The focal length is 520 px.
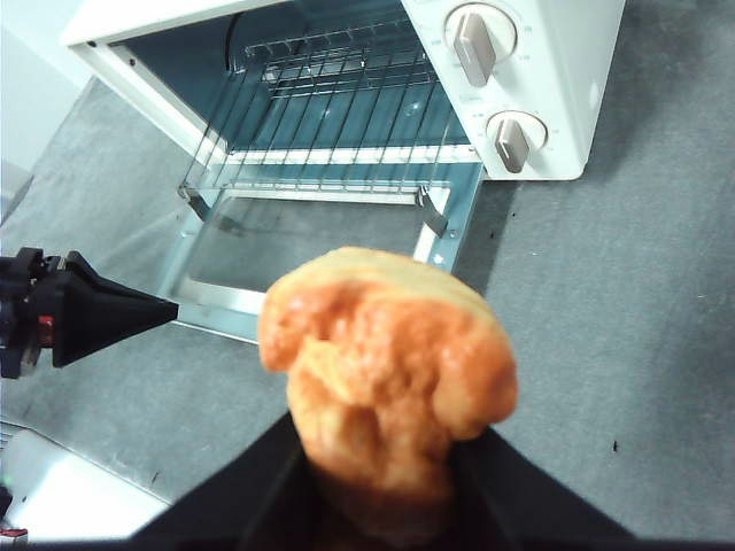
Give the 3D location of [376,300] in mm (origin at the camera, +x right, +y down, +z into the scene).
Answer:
(0, 5, 88)

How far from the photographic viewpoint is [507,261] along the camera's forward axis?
370mm

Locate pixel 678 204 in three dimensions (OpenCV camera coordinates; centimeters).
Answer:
(19.1, -4.4, 33.1)

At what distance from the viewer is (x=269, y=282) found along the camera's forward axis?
47.3 cm

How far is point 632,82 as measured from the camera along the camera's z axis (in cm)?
38.6

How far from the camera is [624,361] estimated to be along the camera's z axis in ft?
1.003

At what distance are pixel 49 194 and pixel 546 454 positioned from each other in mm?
767

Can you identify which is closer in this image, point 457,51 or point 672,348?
point 457,51

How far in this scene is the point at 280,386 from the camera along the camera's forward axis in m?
0.414

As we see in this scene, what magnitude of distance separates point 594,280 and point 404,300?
281 mm

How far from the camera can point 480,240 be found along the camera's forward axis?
0.389m

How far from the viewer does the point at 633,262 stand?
1.077ft

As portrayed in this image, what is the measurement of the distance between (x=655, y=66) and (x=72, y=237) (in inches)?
26.51

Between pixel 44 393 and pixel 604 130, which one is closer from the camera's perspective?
pixel 604 130

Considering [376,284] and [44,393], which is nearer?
[376,284]

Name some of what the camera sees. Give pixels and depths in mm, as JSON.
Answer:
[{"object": "oven", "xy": [551, 69], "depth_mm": 265}, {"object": "golden-orange bread", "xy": [385, 367], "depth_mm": 82}]

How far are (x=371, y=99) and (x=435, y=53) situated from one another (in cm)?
22.4

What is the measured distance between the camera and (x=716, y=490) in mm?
259
